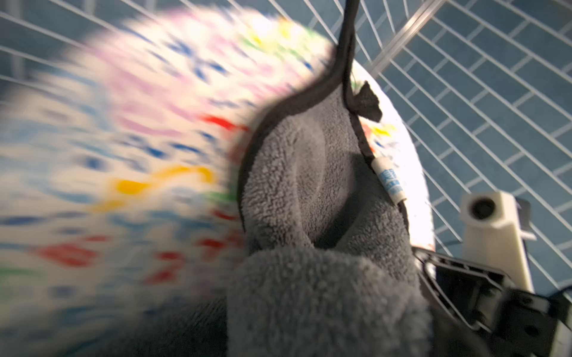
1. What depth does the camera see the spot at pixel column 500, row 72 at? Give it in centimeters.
48.7
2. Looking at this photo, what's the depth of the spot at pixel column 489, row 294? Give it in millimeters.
157
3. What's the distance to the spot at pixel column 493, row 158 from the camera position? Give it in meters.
0.495
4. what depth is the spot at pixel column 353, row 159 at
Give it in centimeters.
14.8
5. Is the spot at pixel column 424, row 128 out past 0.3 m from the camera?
yes
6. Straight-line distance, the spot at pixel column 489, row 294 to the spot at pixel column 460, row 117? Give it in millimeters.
556
